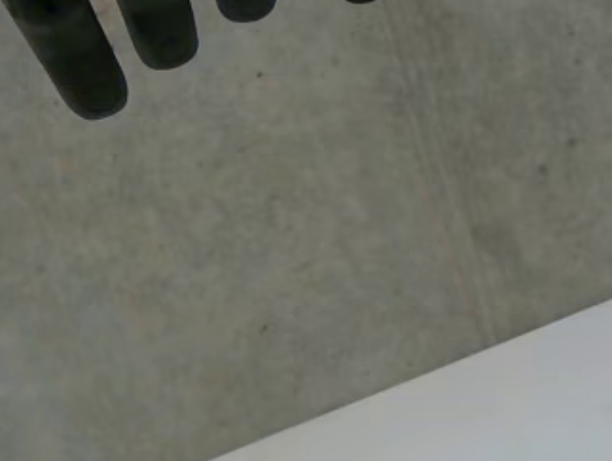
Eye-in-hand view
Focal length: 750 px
Q: Find the distance between the spot at pixel (311, 370) and the camera. Measure in inches. Format: JSON
A: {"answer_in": 27.7}
Q: Is the gap between the camera and the spot at pixel (141, 442) smaller than 20 inches? Format: JSON
A: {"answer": false}
Q: depth from camera for the spot at pixel (542, 367)
Measure in inches. Format: JSON
A: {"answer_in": 25.0}
Q: The spot at pixel (461, 323): less than 53 inches from camera? Format: JSON
A: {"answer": true}
Q: How much is the distance from the spot at pixel (141, 442) to the spot at pixel (311, 370)? Measure in inches. Format: JSON
A: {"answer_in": 6.6}
Q: Depth of the spot at pixel (569, 209) from the viewer? Measure in inches. Format: JSON
A: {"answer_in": 28.6}
Q: In the actual world, the spot at pixel (290, 188) is how far from the spot at pixel (542, 367)? Measure in inches. Format: JSON
A: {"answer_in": 10.9}
Q: Guess how far the spot at pixel (290, 188) is from the lens. Measure in inches. Format: JSON
A: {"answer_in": 26.9}
